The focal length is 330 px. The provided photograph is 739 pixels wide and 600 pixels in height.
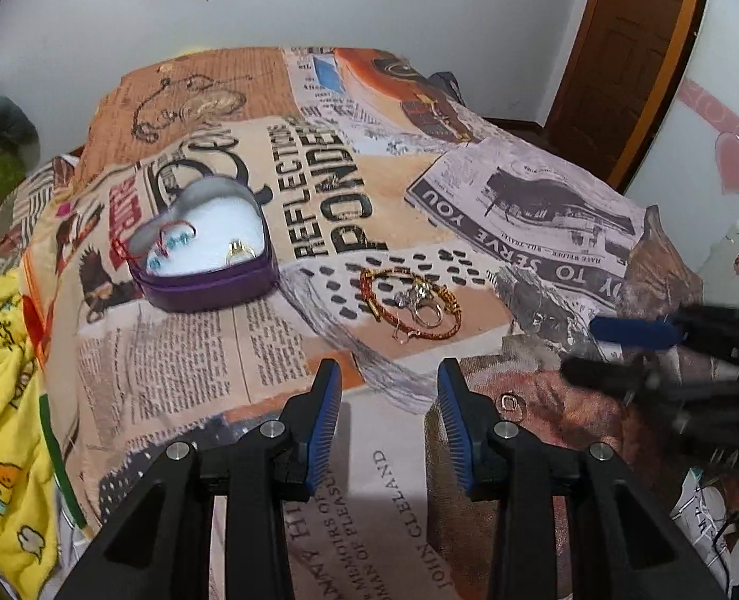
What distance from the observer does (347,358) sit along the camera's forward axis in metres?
0.178

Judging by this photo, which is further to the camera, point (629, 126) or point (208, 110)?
point (629, 126)

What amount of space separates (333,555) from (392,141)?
0.352 meters

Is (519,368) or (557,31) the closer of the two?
(519,368)

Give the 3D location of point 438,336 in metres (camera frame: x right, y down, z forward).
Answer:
(0.043, 0.023, 0.198)

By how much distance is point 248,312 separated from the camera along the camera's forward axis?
18.9cm

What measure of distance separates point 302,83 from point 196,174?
42.7cm

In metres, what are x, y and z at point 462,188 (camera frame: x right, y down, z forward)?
(0.090, -0.109, 0.294)

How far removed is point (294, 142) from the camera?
0.280 meters

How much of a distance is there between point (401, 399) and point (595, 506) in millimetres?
128

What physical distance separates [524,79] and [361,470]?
221.5 centimetres

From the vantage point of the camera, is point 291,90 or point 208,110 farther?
point 291,90

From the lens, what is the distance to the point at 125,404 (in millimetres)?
144

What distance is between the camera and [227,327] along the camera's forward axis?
0.583ft

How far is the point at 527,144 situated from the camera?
0.437 metres

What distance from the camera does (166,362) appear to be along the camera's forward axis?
0.515ft

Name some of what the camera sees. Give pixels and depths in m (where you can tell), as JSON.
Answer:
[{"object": "purple heart-shaped box", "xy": [208, 264]}, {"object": "gold ring", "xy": [240, 251]}, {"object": "brown door", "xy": [633, 37]}, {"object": "small ring", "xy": [511, 403]}, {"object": "printed bedspread", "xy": [305, 243], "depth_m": 0.231}, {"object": "red-and-gold bracelet", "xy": [408, 301]}]

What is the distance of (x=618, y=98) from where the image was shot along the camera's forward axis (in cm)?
113.6
